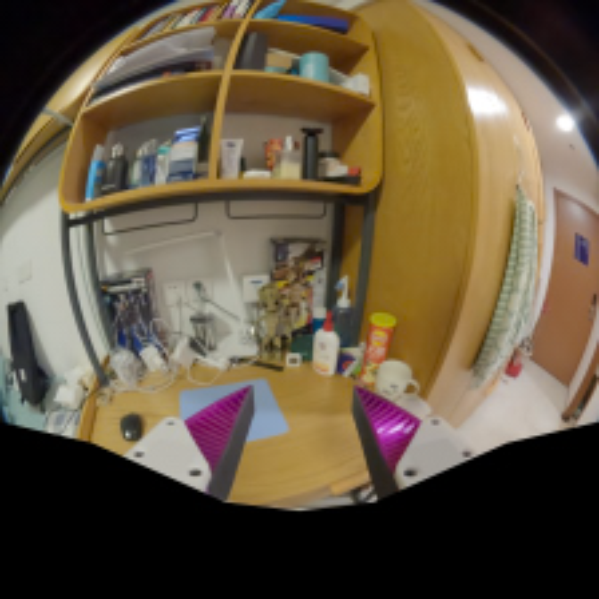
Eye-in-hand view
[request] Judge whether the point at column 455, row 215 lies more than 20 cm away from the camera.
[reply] yes
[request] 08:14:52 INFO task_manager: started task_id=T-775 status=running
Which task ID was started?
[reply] T-775
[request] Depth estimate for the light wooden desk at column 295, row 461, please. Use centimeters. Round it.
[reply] 42
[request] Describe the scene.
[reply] A fisheye view shows a wooden desk beneath a wooden shelf unit filled with bottles, boxes and books. On the desk are a computer mouse, a blue sheet, tangled cables, bottles and a mug. Two gripper fingers with purple ridged pads reach in from the bottom, and a door is visible at the right.
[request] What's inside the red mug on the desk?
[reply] The mug is white, not red.
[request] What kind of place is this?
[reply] A small room with a desk and shelves.
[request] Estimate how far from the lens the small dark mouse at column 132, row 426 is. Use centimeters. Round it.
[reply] 39
